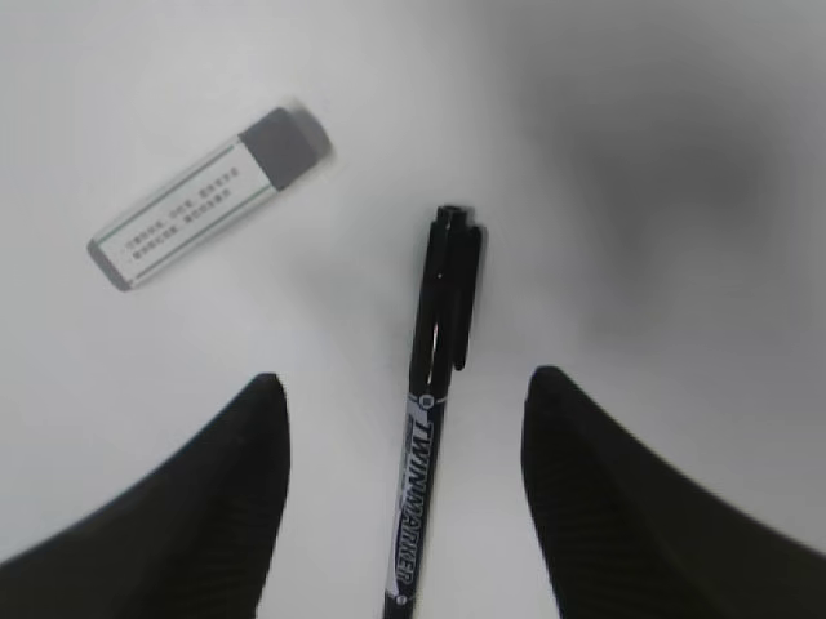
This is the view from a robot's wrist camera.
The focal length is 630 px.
Q1. Which side edge of the image, right or left, would the eraser reach first if pushed sideways along the shortest route out?
A1. Left.

Q2. To get rid of the eraser with a single half-width crop, which side should I cut away, left or right?
A2. Left.

